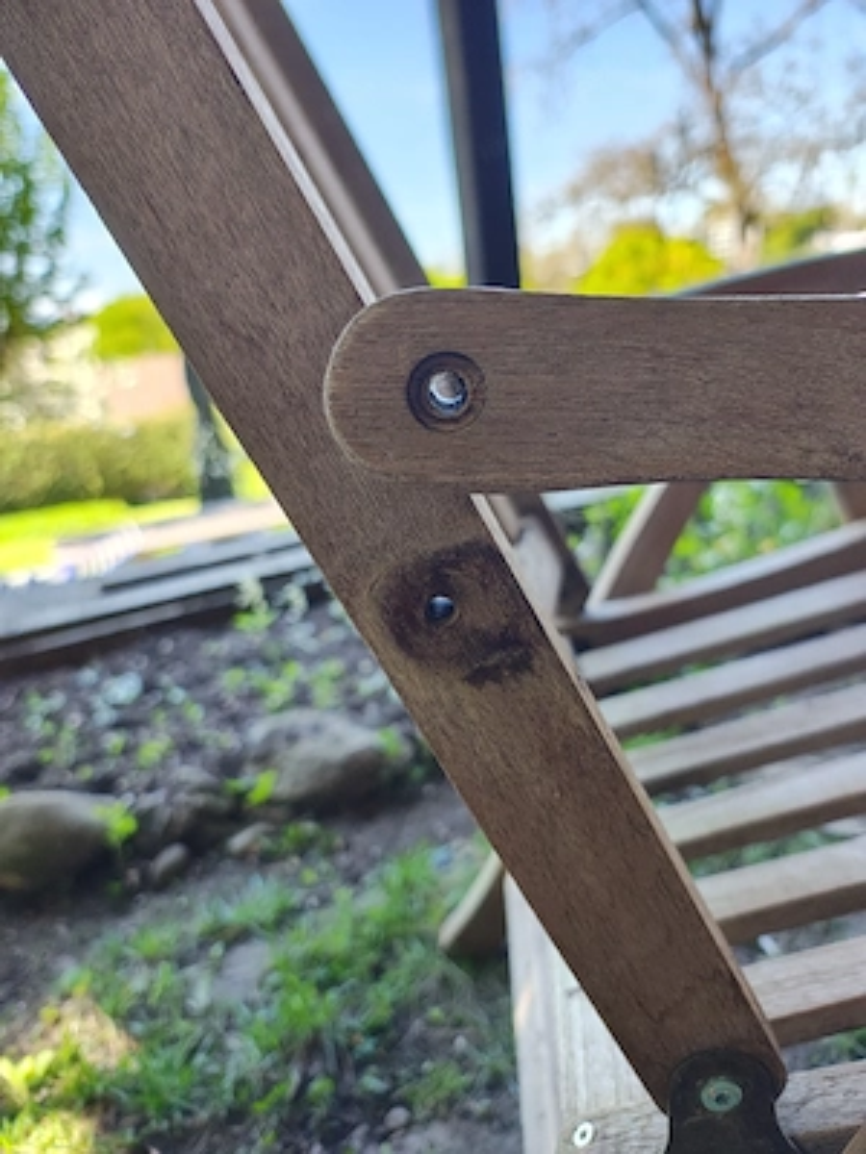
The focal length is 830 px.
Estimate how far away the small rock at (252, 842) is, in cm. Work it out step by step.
Edges: (226, 851), (274, 827)
True span ≈ 6.6 cm
Span in pixels = sqrt((274 - 226)^2 + (851 - 827)^2) = 54 px
Depth = focal length * true span / span in pixels = 830 * 6.6 / 54 = 101.4 cm
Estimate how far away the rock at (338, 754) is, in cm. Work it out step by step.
Edges: (247, 759), (409, 759)
True span ≈ 22.6 cm
Span in pixels = 409 - 247 = 162 px
Depth = focal length * true span / span in pixels = 830 * 22.6 / 162 = 115.8 cm
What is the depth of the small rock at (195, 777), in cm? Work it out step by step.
Edges: (171, 777), (219, 786)
True span ≈ 6.8 cm
Span in pixels = sqrt((219 - 171)^2 + (786 - 777)^2) = 49 px
Depth = focal length * true span / span in pixels = 830 * 6.8 / 49 = 115.2 cm
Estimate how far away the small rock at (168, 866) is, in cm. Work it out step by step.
Edges: (146, 882), (188, 847)
True span ≈ 6.3 cm
Span in pixels = sqrt((188 - 146)^2 + (882 - 847)^2) = 55 px
Depth = focal length * true span / span in pixels = 830 * 6.3 / 55 = 95.1 cm
